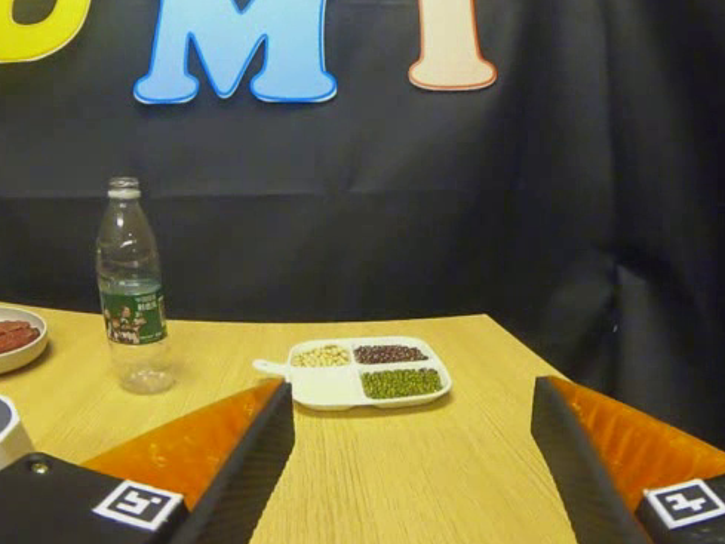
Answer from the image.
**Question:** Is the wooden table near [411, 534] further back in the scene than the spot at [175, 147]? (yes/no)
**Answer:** no

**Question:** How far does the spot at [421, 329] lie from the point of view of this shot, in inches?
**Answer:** about 24.2 inches

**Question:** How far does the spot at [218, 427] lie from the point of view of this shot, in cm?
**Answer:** about 12.6 centimetres

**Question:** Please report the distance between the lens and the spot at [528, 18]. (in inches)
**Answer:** about 29.7 inches

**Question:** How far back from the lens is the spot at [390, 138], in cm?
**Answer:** about 78.7 centimetres

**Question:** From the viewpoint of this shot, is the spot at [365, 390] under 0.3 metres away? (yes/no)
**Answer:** no

